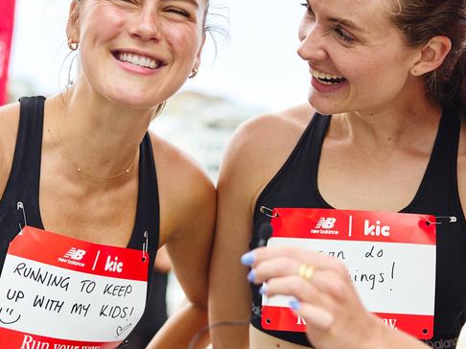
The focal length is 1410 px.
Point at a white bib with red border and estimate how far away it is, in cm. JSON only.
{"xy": [368, 262], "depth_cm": 177.6}
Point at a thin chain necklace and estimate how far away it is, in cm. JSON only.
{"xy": [87, 173], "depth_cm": 180.5}
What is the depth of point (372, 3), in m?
1.73
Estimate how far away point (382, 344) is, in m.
1.36
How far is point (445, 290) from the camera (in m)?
1.77
